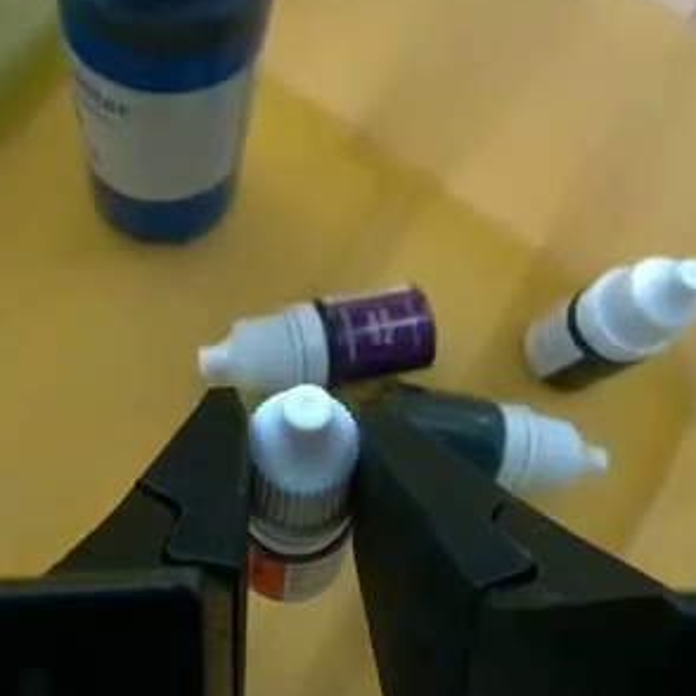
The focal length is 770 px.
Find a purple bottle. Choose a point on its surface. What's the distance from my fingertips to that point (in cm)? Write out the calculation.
Where the fingertips would meet: at (323, 440), depth: about 11.0 cm
Purple bottle: at (332, 342), depth: about 15.4 cm
Ahead = object depth - fingertip depth = 15.4 - 11.0 = 4.4 cm
Right of the fingertips: about 0.6 cm
Down from the fingertips: about -1.2 cm
Straight-line distance = sqrt(ahead^2 + right^2 + down^2) = sqrt(4.4^2 + 0.6^2 + (-1.2)^2) = 4.6 cm
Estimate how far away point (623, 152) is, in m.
0.201
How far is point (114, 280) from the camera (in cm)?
17.5
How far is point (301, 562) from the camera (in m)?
0.096
